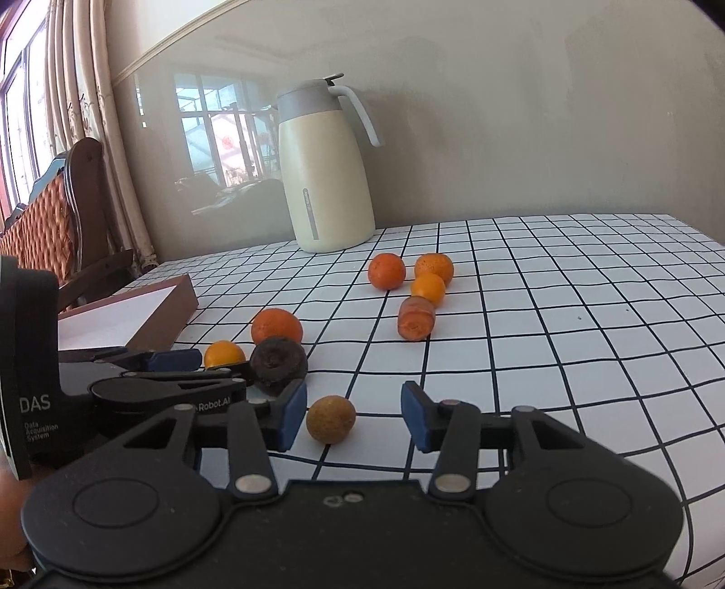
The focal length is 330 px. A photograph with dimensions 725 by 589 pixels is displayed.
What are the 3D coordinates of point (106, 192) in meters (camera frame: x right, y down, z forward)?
(-0.644, -0.296, 0.664)

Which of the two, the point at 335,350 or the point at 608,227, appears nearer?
the point at 335,350

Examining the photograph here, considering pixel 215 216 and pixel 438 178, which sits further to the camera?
pixel 215 216

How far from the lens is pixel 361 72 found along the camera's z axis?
0.487m

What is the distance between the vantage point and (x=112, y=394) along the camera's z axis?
122mm

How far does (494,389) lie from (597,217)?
17.98 inches

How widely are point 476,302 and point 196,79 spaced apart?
718 millimetres

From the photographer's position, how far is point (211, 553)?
0.124 ft

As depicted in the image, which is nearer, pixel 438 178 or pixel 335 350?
pixel 335 350

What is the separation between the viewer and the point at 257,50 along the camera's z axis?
500 mm

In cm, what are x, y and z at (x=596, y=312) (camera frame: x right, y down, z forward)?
(20.0, 0.4, 22.9)

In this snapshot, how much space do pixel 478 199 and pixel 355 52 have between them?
343mm

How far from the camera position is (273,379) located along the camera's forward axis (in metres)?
0.216

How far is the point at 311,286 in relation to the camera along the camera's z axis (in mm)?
402

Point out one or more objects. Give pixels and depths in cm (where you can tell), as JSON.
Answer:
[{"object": "brownish-yellow round fruit", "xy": [331, 419], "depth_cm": 17.0}, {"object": "wooden chair", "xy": [55, 218]}]

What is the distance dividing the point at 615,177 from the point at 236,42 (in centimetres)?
77.1

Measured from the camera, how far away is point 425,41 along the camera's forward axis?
432mm

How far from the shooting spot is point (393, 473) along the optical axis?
0.153m
